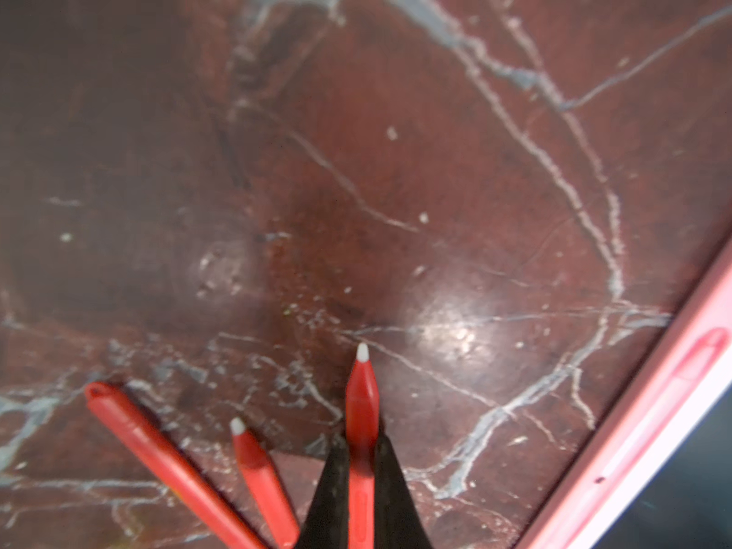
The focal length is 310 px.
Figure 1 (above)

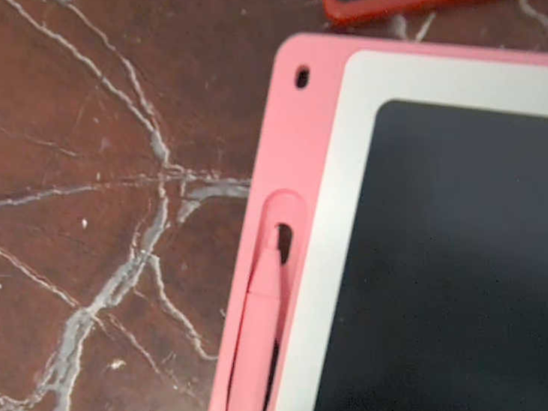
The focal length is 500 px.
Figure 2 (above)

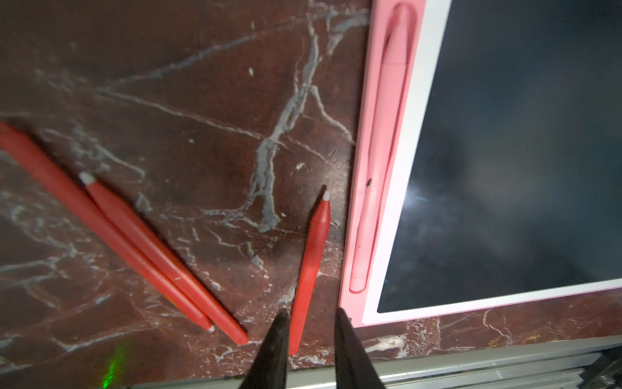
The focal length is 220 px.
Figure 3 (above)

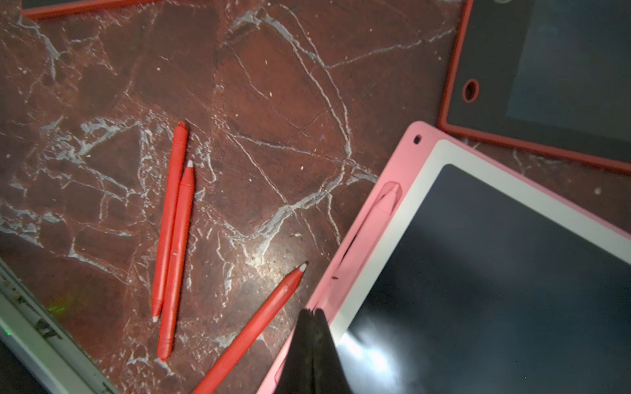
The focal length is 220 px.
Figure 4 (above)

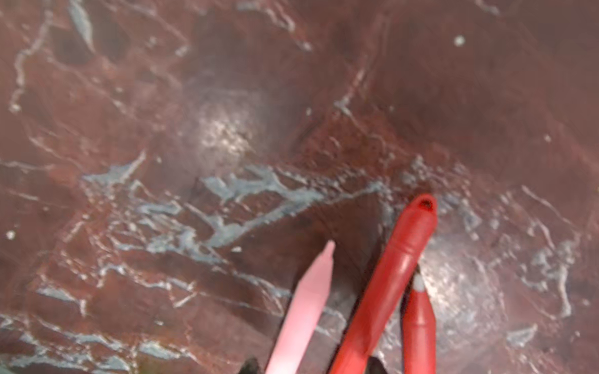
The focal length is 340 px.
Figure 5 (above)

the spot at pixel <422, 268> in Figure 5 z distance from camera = 9 cm
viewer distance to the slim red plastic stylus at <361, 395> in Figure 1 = 8 cm
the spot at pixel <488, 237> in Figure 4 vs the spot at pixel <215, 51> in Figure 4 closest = the spot at pixel <488, 237> in Figure 4
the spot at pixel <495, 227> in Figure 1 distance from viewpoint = 7 cm
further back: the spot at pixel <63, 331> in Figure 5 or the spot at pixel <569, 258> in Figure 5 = the spot at pixel <63, 331> in Figure 5
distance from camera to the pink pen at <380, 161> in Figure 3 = 9 cm
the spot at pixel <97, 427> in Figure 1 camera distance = 8 cm
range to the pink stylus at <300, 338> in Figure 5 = 10 cm
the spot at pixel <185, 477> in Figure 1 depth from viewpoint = 9 cm
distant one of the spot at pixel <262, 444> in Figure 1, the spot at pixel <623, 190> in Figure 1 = the spot at pixel <262, 444> in Figure 1
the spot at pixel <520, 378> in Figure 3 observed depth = 23 cm
